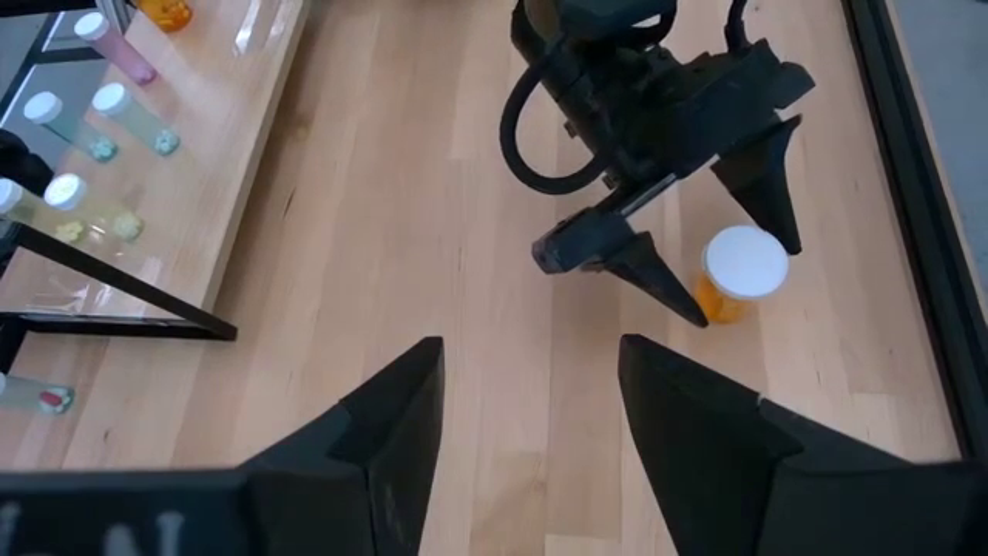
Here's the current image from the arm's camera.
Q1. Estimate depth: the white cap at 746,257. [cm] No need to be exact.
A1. I'd say 29 centimeters.

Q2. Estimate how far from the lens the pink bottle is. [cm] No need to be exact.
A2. Close to 43 centimeters.

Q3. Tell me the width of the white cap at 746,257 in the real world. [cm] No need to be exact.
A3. The white cap at 746,257: about 4 centimeters.

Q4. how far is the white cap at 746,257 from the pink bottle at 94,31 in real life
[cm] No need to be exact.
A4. Close to 55 centimeters.

